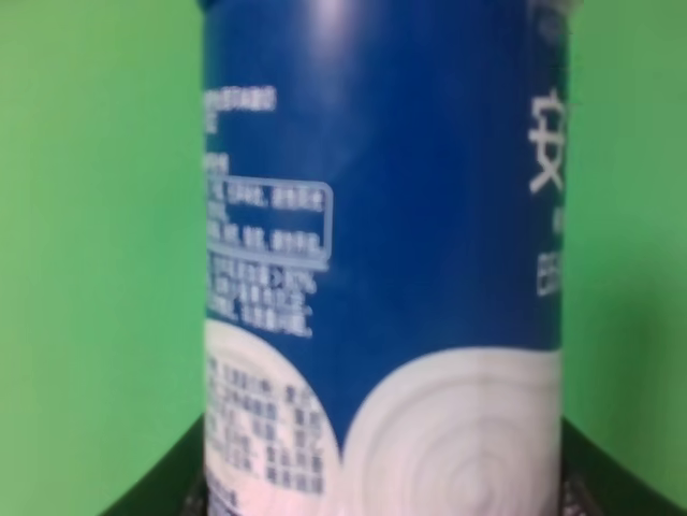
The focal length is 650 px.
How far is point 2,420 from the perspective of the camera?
0.919 feet

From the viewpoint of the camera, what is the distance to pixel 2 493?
281 millimetres
